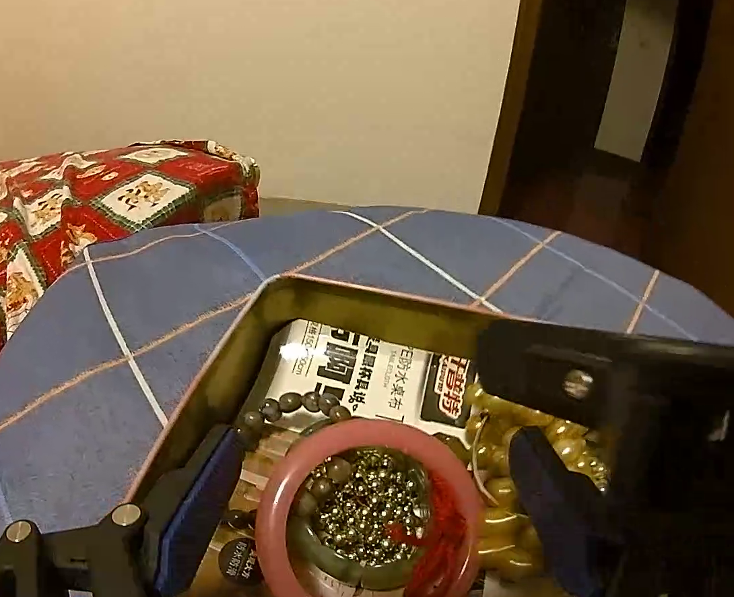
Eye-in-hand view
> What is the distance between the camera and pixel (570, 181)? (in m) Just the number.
2.322
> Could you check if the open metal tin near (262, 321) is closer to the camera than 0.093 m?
no
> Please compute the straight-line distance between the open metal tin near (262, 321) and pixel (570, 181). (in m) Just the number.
2.628
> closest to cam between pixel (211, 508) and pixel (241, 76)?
pixel (211, 508)
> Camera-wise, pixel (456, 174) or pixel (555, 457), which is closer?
pixel (555, 457)
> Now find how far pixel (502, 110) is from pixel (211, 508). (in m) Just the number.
1.307
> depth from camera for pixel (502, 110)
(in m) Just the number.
1.137
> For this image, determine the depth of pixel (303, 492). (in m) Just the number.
0.123
